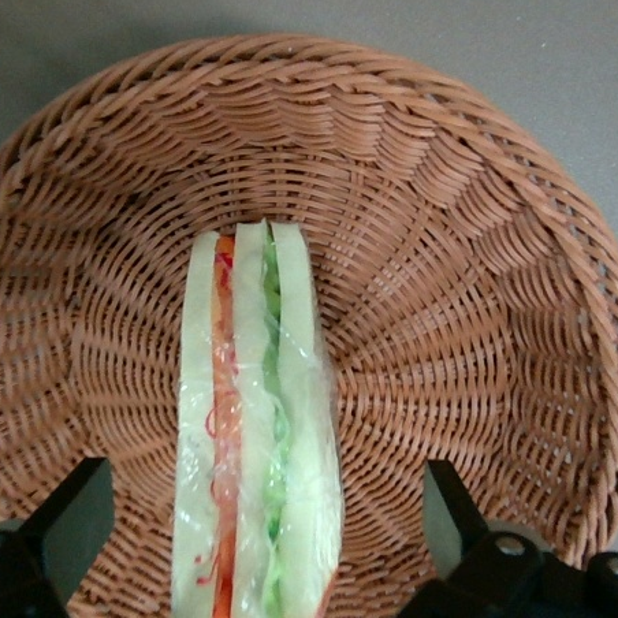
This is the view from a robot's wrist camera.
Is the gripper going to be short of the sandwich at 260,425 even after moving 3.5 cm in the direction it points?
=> Nope
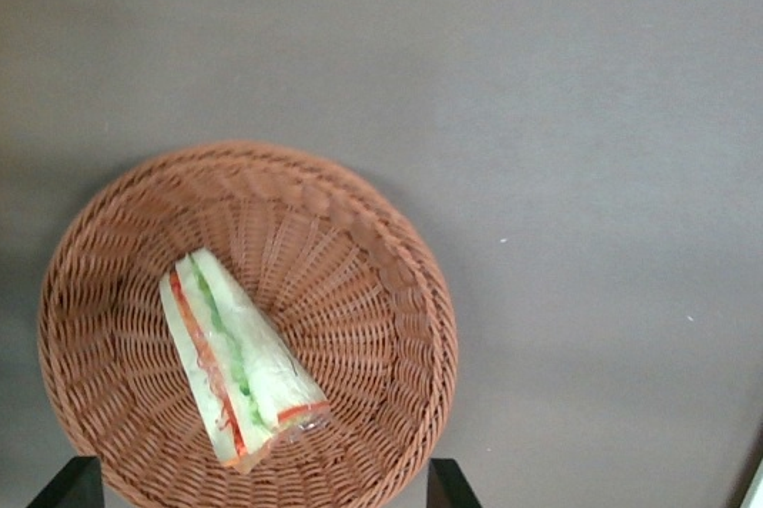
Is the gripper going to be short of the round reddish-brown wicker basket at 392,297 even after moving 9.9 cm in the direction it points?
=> Yep
